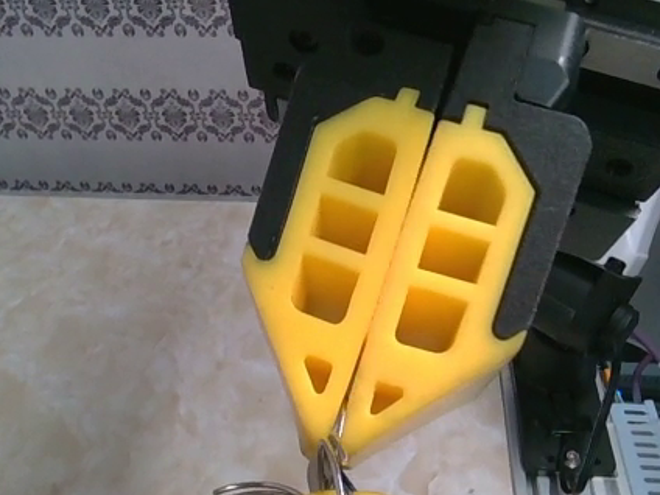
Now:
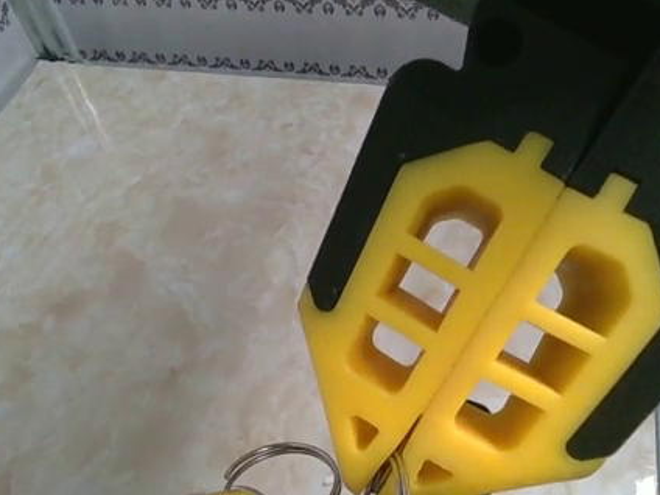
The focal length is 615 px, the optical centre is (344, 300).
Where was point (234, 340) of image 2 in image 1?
[118, 450]
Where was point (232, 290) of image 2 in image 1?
[115, 401]
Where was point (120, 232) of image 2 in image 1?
[0, 354]
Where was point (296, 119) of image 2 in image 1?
[176, 236]
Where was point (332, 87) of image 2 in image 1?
[209, 206]
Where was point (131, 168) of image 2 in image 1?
[12, 291]
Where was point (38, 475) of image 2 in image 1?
out of view
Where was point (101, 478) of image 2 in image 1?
out of view
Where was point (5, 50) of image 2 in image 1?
out of view
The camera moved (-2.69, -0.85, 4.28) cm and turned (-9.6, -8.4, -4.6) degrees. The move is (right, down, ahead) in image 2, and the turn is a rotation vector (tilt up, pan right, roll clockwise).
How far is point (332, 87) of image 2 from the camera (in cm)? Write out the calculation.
In image 1: (209, 206)
Lens distortion: small
Corrected for the turn = (209, 206) rotated by (9.6, 8.4, 4.6) degrees = (310, 92)
Parallax in x = 310 - 332 = -22 px
Pixels from centre = 310 - 344 = -34 px
Depth = (focal length · move right - pixels from centre · move ahead) / parallax = (615 · (-2.69) - (-34) · 4.28) / (-22) = (-1654.35 - (-145.52)) / (-22) = -1508.83 / (-22) = 68.6 cm
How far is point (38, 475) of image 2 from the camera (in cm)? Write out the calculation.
In image 1: out of view, so can't triangulate
Estimated depth ≈ 44.6 cm
